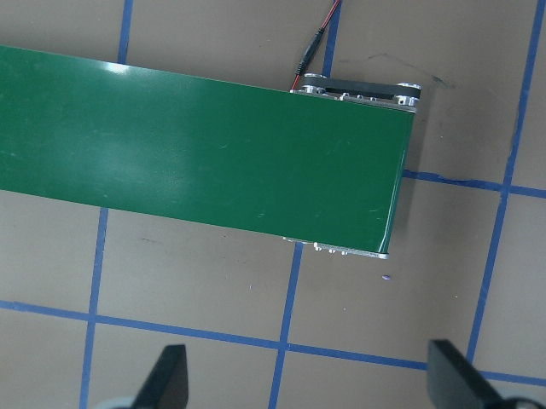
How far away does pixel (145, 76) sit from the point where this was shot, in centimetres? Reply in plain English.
Pixel (145, 76) appears at a camera distance of 39.7 cm.
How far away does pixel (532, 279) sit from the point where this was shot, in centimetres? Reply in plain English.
Pixel (532, 279) appears at a camera distance of 49.1 cm.
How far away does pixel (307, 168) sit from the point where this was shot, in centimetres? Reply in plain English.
Pixel (307, 168) appears at a camera distance of 40.6 cm.
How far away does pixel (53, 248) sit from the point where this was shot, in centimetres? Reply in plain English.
Pixel (53, 248) appears at a camera distance of 49.1 cm.
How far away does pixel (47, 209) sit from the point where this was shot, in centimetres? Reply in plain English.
Pixel (47, 209) appears at a camera distance of 48.6 cm.
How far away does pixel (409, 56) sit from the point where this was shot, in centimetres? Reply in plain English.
Pixel (409, 56) appears at a camera distance of 46.5 cm.
